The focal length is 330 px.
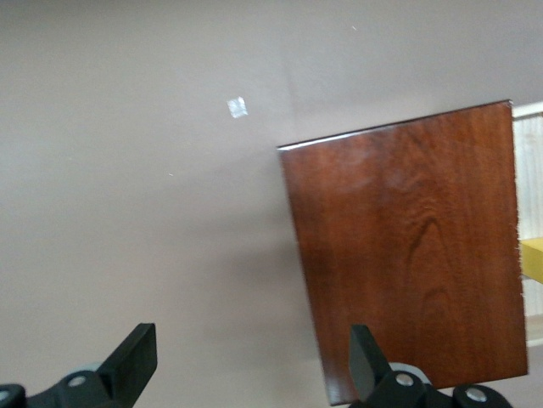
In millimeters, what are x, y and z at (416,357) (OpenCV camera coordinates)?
(175, 185, 403)

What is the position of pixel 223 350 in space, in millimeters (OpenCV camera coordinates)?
(-98, 277, 635)

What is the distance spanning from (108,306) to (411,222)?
0.56 m

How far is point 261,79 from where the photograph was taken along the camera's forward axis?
53.6cm

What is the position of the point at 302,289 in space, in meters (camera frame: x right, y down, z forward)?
(0.052, 0.150, 0.607)

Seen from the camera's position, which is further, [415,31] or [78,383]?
[415,31]

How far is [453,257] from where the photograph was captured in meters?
0.38

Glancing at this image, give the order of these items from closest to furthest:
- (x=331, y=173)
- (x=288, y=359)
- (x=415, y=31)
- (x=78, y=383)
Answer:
(x=78, y=383)
(x=331, y=173)
(x=415, y=31)
(x=288, y=359)

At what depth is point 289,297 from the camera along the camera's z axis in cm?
61.1

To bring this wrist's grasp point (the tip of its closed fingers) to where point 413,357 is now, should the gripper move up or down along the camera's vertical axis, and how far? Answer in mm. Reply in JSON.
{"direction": "down", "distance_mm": 122}

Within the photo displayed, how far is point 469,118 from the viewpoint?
1.139ft

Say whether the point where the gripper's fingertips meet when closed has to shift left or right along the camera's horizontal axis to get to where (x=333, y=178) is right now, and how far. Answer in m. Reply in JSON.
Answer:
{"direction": "right", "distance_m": 0.075}

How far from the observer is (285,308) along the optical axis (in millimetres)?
615

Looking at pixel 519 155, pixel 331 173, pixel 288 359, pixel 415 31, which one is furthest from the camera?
pixel 288 359

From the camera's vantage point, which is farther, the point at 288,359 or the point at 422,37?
the point at 288,359

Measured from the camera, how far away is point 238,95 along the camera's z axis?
0.54m

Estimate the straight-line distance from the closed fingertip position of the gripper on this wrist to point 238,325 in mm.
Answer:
491

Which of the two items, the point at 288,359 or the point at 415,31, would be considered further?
the point at 288,359

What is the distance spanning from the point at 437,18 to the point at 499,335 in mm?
467

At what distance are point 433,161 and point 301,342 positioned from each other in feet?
1.41

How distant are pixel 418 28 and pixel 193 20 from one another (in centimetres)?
35.8

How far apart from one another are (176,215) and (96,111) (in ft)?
0.72

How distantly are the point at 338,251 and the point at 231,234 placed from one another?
0.26 meters

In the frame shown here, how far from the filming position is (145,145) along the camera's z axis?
1.840 feet

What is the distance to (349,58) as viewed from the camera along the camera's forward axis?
526 mm

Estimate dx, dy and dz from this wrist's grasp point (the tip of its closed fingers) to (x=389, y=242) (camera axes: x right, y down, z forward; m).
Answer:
(0.143, -0.022, 0.211)

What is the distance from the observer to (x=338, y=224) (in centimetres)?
37.2
